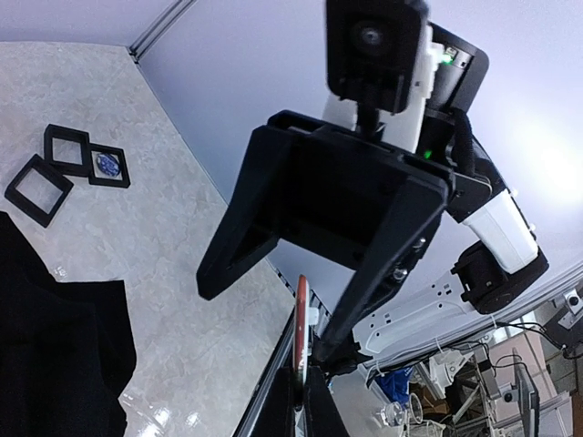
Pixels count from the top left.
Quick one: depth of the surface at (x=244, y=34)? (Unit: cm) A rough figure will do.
59

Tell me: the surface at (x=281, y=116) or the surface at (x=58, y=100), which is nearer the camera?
surface at (x=281, y=116)

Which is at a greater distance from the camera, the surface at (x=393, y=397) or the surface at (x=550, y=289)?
surface at (x=393, y=397)

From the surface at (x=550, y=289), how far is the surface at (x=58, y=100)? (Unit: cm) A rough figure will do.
106

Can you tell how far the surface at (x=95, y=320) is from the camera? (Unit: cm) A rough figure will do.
23

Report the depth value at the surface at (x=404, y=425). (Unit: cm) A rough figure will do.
77

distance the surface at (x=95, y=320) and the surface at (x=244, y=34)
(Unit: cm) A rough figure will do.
60

